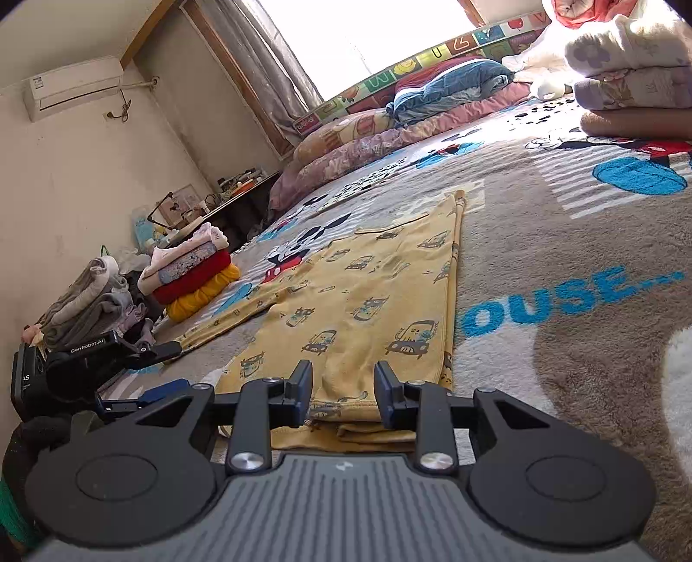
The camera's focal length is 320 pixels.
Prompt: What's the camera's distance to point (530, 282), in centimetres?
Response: About 18.6 centimetres.

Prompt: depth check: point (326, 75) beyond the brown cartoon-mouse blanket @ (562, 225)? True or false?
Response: true

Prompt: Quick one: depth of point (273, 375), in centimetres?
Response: Roughly 25.9 centimetres from the viewpoint.

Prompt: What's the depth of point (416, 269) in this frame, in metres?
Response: Somewhere near 0.262 metres.

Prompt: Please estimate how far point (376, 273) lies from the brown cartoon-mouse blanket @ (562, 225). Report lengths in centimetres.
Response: ~17.7 centimetres

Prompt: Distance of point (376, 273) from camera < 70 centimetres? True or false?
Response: true

